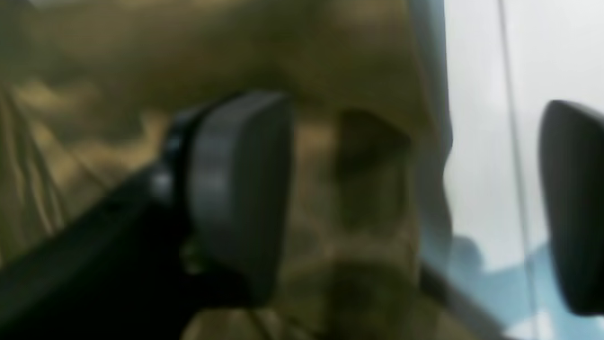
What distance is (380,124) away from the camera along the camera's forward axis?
148 mm

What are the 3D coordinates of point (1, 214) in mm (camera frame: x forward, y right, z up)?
(289, -148, -23)

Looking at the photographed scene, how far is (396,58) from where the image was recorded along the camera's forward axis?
0.14 m

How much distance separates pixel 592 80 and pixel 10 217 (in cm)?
27.9

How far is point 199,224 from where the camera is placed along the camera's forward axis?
8.6cm

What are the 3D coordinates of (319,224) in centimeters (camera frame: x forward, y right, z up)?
(14.7, 0.6, -1.6)

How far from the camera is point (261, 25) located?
15.2 centimetres

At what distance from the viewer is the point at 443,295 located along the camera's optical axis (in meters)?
0.14

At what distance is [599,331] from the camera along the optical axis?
4.96 inches

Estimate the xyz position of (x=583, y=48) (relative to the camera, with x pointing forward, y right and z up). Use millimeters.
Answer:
(113, 71, 31)

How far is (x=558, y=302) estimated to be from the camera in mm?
131

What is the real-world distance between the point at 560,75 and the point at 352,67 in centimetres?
5.9

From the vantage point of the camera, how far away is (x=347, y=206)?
0.473ft

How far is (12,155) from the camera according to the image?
0.27 metres
